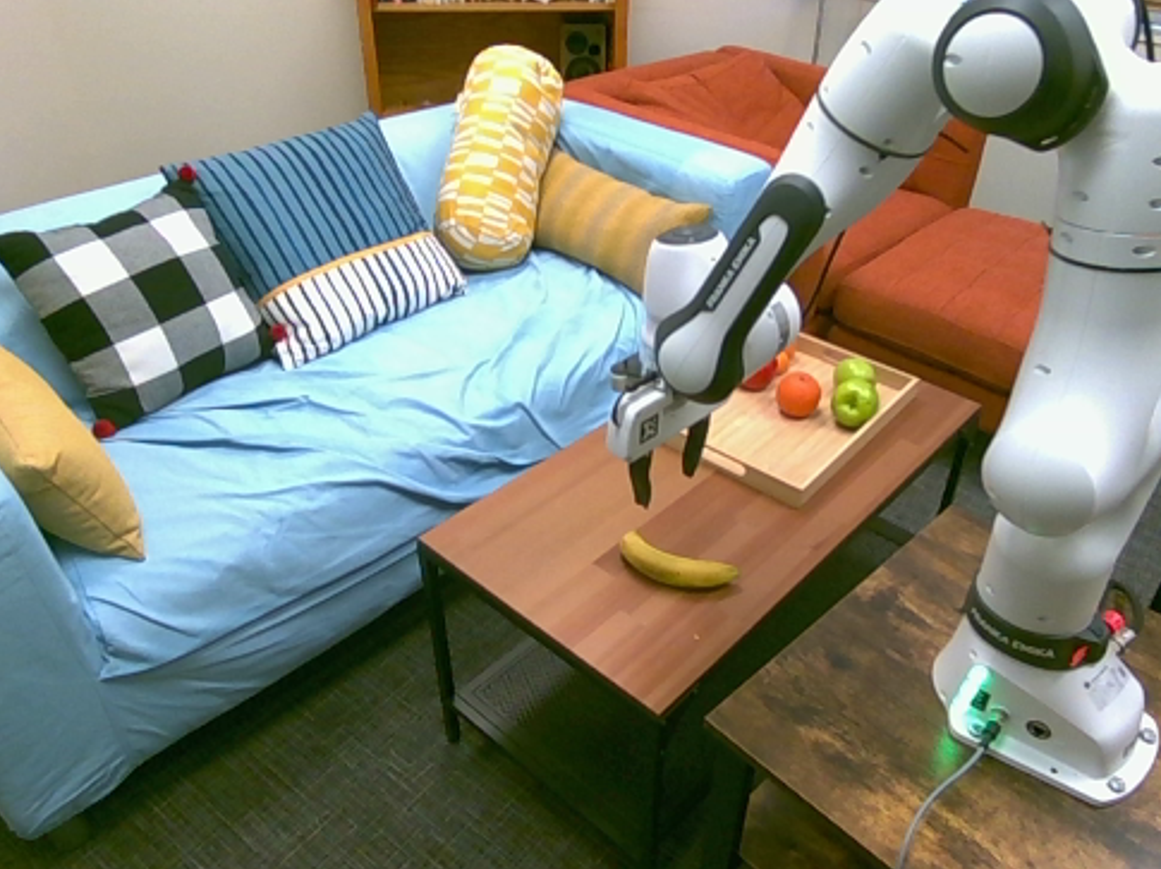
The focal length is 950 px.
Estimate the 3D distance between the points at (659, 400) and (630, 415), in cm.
4.4
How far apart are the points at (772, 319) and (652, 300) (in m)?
0.139
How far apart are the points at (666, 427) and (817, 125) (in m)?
0.417
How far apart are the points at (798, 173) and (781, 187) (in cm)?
1.9
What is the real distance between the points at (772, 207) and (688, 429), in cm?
42.4
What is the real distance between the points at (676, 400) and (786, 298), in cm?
19.5
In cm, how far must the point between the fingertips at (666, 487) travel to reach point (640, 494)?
5.1
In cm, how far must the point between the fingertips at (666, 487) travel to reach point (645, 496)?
5.2
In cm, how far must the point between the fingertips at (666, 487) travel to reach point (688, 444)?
6.2
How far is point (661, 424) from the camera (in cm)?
111.4
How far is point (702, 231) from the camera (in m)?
1.017
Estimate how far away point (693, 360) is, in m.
0.924
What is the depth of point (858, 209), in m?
0.842
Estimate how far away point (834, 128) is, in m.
0.803
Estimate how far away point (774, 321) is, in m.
0.976
